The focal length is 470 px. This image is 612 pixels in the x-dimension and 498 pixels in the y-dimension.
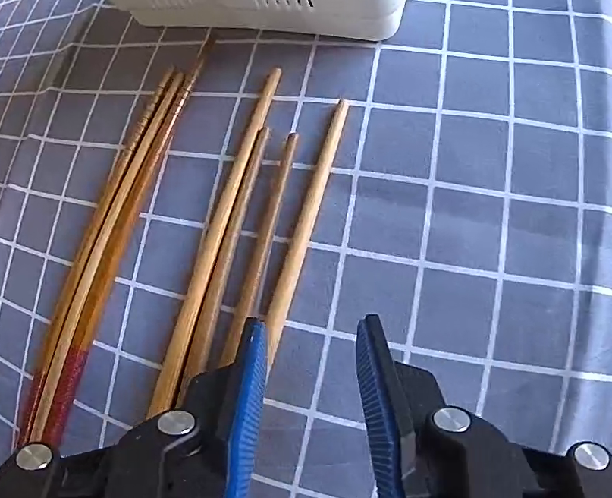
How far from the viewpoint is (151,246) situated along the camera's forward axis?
0.570ft

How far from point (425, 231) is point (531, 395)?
6.4 centimetres

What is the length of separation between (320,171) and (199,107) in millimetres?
63

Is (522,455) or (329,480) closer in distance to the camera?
(522,455)

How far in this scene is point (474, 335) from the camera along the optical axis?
0.451ft

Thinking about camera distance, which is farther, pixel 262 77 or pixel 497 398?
pixel 262 77

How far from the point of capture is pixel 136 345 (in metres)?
0.166

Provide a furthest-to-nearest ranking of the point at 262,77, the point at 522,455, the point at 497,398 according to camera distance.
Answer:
1. the point at 262,77
2. the point at 497,398
3. the point at 522,455

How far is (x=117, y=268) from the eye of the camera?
6.90 inches

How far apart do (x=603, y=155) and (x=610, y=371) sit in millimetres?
73

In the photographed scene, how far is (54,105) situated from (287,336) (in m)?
0.169

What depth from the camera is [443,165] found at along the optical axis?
0.497 ft

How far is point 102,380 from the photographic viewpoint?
0.547ft

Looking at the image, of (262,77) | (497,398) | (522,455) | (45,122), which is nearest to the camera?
(522,455)

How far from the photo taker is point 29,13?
243mm

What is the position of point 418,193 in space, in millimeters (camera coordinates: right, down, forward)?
(38, -18, 152)

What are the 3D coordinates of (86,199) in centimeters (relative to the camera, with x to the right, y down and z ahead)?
(-9.6, -2.1, 18.8)

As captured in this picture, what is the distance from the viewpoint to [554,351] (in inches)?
5.09

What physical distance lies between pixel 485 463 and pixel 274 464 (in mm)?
92

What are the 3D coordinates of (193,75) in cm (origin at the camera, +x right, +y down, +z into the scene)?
(-4.7, -7.2, 18.3)

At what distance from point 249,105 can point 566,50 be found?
0.417 ft

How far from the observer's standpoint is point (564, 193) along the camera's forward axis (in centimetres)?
13.9

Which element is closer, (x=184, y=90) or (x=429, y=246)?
(x=429, y=246)
